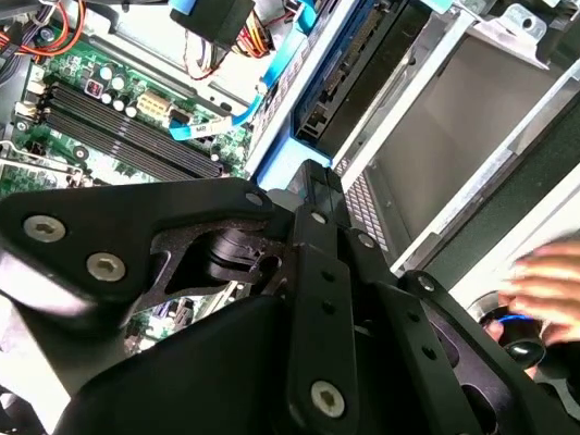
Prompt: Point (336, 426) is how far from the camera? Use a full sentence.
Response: In camera coordinates, point (336, 426) has a depth of 0.061 m.

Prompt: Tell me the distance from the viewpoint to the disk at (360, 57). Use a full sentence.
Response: From the lens, the disk at (360, 57) is about 0.160 m away.

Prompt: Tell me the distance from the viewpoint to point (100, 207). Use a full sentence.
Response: Along the camera's viewing axis, point (100, 207) is 0.082 m out.

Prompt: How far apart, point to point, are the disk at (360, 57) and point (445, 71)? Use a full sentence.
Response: The distance from the disk at (360, 57) to point (445, 71) is 0.155 m.

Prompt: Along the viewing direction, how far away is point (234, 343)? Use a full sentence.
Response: By my estimate, point (234, 343) is 0.075 m from the camera.

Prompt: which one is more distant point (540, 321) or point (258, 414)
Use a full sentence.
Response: Given point (540, 321) and point (258, 414), the farther one from the lens is point (540, 321).

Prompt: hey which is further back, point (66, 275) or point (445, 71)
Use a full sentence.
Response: Of point (66, 275) and point (445, 71), the camera is farther from point (445, 71).

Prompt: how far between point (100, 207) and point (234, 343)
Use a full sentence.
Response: The estimated distance from point (234, 343) to point (100, 207) is 0.037 m.

